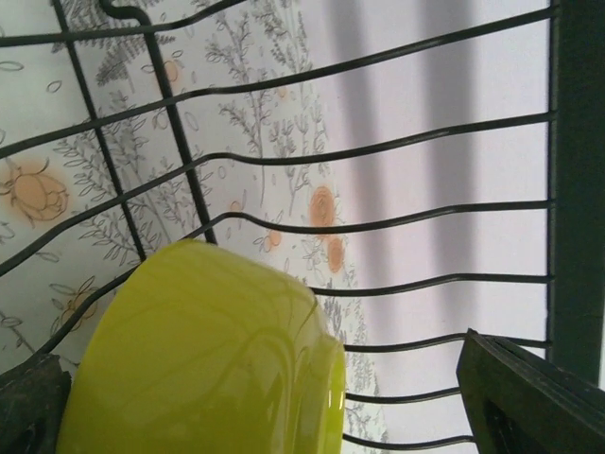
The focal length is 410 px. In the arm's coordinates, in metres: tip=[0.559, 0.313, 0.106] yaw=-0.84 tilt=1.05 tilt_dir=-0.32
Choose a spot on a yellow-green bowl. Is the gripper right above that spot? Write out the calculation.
Yellow-green bowl: pixel (209, 377)
Going straight down, the gripper lands at: (61, 326)
Error right in the picture ≈ -0.016 m, after correcting for the viewing angle (in raw pixels, the point is right of the landing spot)
Error up in the picture ≈ 0.003 m
Picture right, in the arm's axes = (cos(yaw), sin(yaw)) = (cos(-0.84), sin(-0.84)) = (0.667, -0.745)
Picture up, in the arm's axes = (-sin(yaw), cos(yaw)) = (0.745, 0.667)
Move = error right × picture right + error up × picture up = -0.016 × (0.667, -0.745) + 0.003 × (0.745, 0.667) = (-0.008, 0.014) m
New position = tip + move = (0.559, 0.313) + (-0.008, 0.014) = (0.551, 0.327) m
Distance to move = √((-0.008)² + 0.014²) = 0.016 m
Lined up (within 0.02 m)? 0.016 < 0.02, so yes
